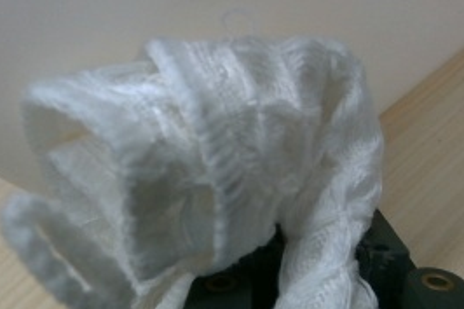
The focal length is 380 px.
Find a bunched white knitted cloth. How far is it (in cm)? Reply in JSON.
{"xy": [211, 144], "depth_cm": 6.1}
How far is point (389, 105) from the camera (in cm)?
15.6
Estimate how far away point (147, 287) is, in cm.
7.9
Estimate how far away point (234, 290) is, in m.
0.071
